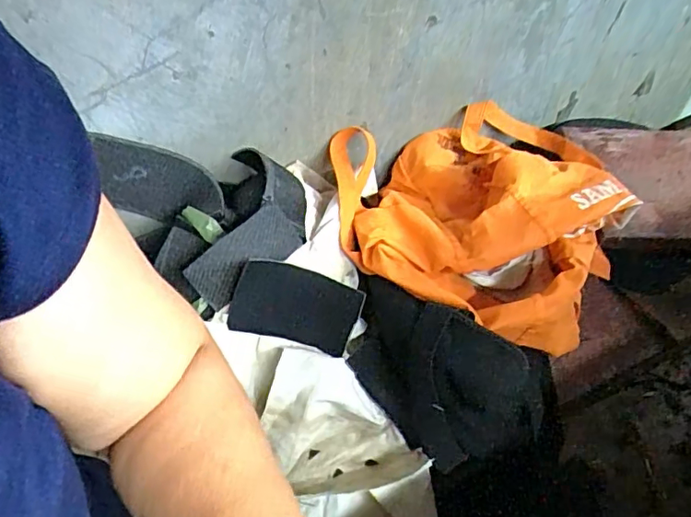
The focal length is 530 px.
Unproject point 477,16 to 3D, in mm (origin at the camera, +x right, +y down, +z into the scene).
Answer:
(140, -257, 564)

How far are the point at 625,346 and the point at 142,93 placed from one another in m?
0.576

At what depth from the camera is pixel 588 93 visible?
2.525ft

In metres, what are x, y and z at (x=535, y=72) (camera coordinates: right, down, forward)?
(0.240, -0.236, 0.674)

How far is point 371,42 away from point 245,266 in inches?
10.03

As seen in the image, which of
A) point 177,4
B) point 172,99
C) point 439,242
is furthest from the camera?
point 439,242

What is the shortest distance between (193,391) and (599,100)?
75.2 cm

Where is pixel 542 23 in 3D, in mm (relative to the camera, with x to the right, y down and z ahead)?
(229, -274, 620)

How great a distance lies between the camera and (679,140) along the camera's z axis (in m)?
0.694

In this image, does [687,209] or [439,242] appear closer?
[439,242]

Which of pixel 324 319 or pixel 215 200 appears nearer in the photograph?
pixel 324 319

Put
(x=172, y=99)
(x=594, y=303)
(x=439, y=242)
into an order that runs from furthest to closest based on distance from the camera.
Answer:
(x=594, y=303), (x=439, y=242), (x=172, y=99)

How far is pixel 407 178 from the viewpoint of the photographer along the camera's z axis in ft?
2.088

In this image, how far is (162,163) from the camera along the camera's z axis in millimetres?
505

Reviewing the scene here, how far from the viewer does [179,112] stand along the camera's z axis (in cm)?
48.2

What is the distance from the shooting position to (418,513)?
0.481m

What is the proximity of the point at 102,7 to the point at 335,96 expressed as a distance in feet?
0.767

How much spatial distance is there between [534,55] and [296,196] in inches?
14.29

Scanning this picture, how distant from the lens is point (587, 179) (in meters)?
0.569

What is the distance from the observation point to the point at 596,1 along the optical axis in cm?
64.6

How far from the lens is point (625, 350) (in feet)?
2.013

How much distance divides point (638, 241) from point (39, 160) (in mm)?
610
